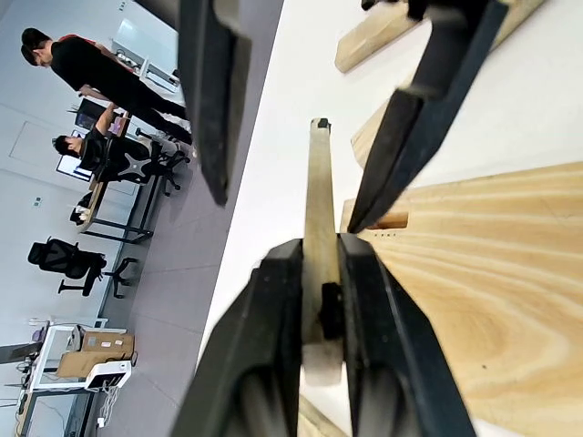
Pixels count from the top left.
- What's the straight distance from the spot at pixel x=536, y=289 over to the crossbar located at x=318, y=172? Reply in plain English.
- approx 4.9 inches
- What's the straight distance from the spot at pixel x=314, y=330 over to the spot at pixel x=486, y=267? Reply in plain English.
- approx 5.2 inches
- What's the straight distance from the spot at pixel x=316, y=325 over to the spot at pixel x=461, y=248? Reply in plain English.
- approx 5.4 inches
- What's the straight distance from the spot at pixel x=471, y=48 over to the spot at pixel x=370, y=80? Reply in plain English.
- approx 10.5 inches
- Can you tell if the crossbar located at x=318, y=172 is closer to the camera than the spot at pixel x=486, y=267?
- yes
